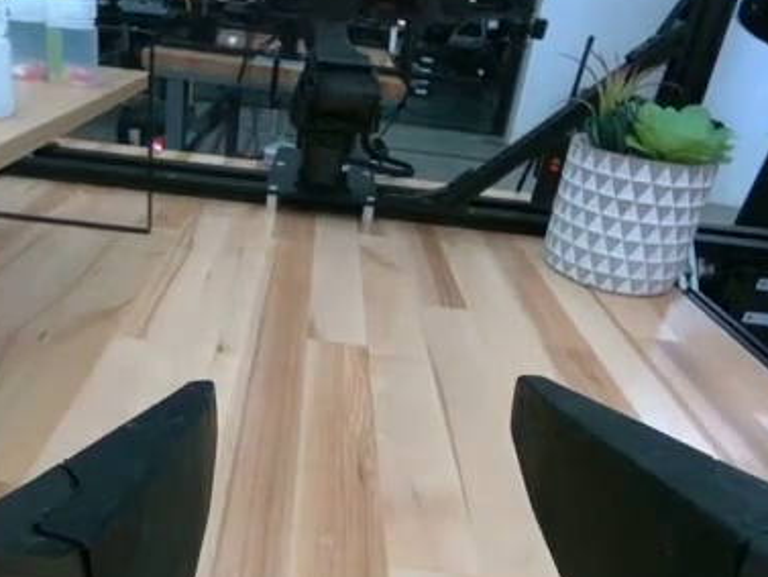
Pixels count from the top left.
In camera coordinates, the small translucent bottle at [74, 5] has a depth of 44.9 centimeters.
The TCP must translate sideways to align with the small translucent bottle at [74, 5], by 16.9 centimeters left.
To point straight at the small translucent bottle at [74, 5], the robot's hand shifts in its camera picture up.
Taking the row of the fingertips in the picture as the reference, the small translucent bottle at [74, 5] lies above it.
